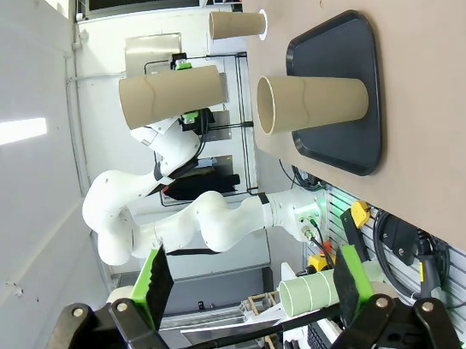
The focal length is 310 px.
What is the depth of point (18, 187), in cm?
222.8
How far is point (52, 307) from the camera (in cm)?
232.3
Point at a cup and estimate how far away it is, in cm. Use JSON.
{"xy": [291, 103], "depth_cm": 40.3}
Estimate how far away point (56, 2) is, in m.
3.375
